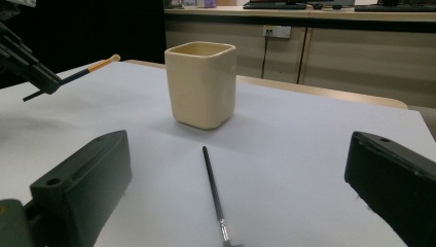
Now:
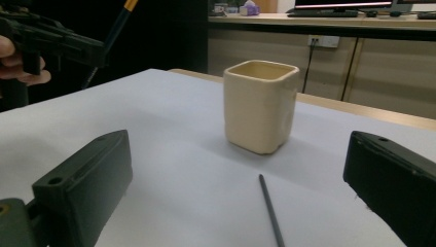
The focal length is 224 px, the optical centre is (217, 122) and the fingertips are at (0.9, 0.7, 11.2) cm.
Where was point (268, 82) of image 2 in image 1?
[204, 58]
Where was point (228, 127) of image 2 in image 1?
[174, 105]
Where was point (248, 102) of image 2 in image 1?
[188, 79]
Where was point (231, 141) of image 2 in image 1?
[178, 120]
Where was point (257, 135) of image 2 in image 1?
[200, 111]
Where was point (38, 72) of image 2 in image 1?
out of view
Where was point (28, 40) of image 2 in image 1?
out of view
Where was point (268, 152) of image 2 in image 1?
[213, 127]
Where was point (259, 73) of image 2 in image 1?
[199, 52]
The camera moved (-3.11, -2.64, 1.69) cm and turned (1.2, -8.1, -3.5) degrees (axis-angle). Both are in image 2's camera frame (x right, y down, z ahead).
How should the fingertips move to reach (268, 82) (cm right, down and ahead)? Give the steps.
Match in image 1: (204, 58)
Lens distortion: small
With the camera's turn undone = (204, 58) rotated by (-1.2, 8.1, 3.5) degrees = (239, 63)
Parallax in x = 239 - 268 = -29 px
Pixels from centre = 239 - 217 = 22 px
Depth = (focal length · move right - pixels from centre · move ahead) / parallax = (224 · (-3.11) - 22 · 1.69) / (-29) = (-696.64 - 37.18) / (-29) = -733.82 / (-29) = 25.3 cm
Right of the camera = (x - centre x) · depth / focal length = (268 - 217) · 25.3 / 224 = 5.8 cm
Down from the camera = (y - centre y) · depth / focal length = (82 - 122) · 25.3 / 224 = -4.5 cm
From the fingertips = (right, down, depth) - fingertips = (5.8, -4.5, 25.3) - (0.9, 0.7, 11.2) = (4.9, -5.2, 14.1) cm
Would closing now pinch that exact spot? no
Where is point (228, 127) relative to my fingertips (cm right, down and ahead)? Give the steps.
Match in image 1: (174, 105)
Lens distortion: small
With the camera's turn undone = (174, 105) rotated by (-1.2, 8.1, 3.5) degrees = (207, 108)
Parallax in x = 207 - 228 = -21 px
Pixels from centre = 207 - 217 = -10 px
Depth = (focal length · move right - pixels from centre · move ahead) / parallax = (224 · (-3.11) - (-10) · 1.69) / (-21) = (-696.64 - (-16.9)) / (-21) = -679.74 / (-21) = 32.4 cm
Right of the camera = (x - centre x) · depth / focal length = (228 - 217) · 32.4 / 224 = 1.6 cm
Down from the camera = (y - centre y) · depth / focal length = (127 - 122) · 32.4 / 224 = 0.7 cm
From the fingertips = (right, down, depth) - fingertips = (1.6, 0.7, 32.4) - (0.9, 0.7, 11.2) = (0.7, 0.0, 21.2) cm
Would closing now pinch that exact spot? no
